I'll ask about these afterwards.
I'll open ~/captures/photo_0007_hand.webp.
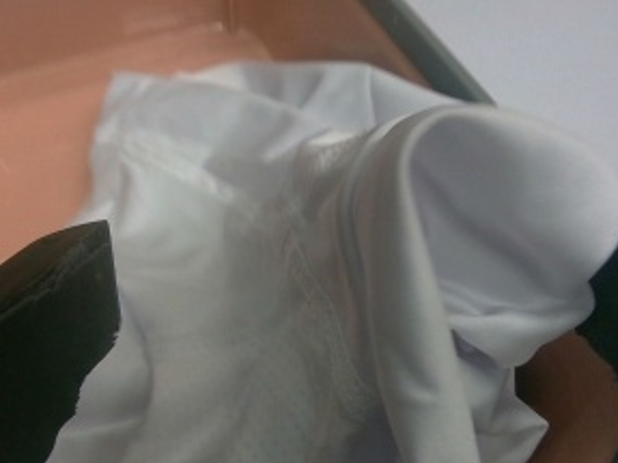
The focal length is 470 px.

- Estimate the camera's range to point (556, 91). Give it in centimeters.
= 26
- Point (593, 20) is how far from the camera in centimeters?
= 29
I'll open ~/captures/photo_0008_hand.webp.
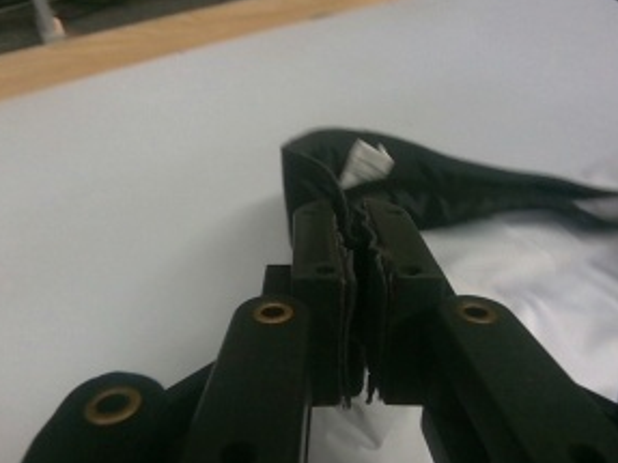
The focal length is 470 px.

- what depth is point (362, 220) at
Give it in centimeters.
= 10
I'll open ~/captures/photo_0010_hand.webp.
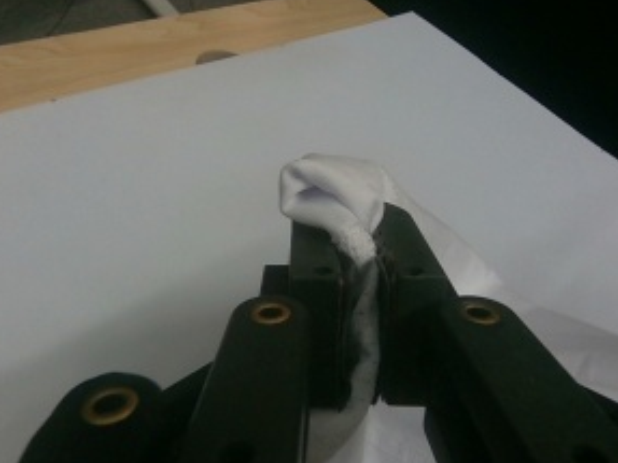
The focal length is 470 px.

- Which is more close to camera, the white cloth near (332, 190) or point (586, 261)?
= white cloth near (332, 190)
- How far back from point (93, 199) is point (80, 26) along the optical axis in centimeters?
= 107
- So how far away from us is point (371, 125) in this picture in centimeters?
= 38
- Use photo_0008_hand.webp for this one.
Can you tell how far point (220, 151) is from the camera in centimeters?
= 29
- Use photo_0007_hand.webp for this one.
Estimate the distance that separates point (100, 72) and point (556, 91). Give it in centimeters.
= 25
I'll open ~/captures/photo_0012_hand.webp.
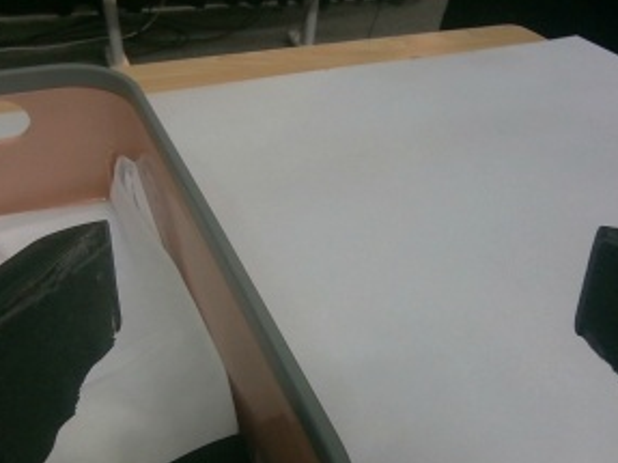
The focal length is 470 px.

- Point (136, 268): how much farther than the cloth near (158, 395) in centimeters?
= 5
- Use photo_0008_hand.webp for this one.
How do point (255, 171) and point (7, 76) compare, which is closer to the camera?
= point (255, 171)
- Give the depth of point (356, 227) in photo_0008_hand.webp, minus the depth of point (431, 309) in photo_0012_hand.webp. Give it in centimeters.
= -17
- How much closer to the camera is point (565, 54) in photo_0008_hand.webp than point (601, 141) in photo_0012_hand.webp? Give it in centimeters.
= 6
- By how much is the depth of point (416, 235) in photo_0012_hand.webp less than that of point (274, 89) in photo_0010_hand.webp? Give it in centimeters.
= 6
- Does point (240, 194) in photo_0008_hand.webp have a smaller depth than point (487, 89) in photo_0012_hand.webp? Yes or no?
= Yes
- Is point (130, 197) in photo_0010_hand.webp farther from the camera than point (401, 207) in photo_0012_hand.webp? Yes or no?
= No
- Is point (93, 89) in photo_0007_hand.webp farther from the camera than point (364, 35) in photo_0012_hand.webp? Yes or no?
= No
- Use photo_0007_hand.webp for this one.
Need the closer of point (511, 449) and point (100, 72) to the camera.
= point (511, 449)
